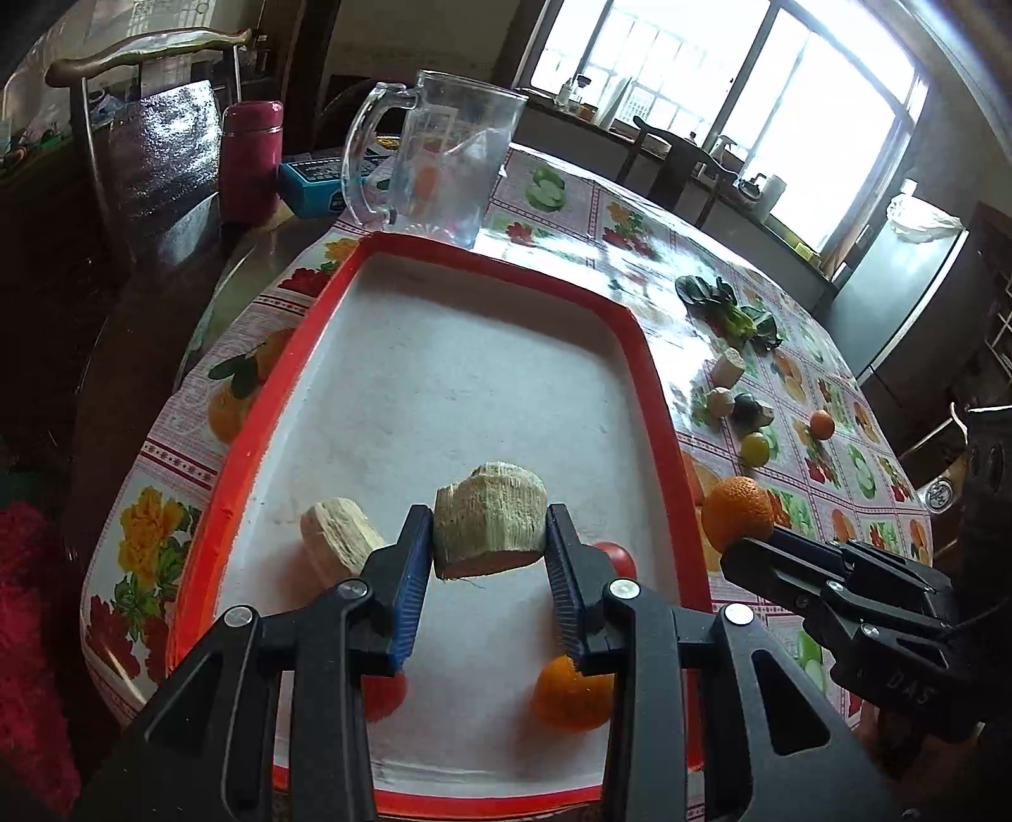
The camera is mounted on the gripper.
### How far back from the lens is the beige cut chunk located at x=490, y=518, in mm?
Close to 102mm.

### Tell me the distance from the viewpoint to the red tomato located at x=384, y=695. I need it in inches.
Roughly 3.7in from the viewpoint.

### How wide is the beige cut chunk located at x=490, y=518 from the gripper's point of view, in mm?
Somewhere near 32mm.

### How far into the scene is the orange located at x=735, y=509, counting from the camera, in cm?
Looks like 12.4cm.

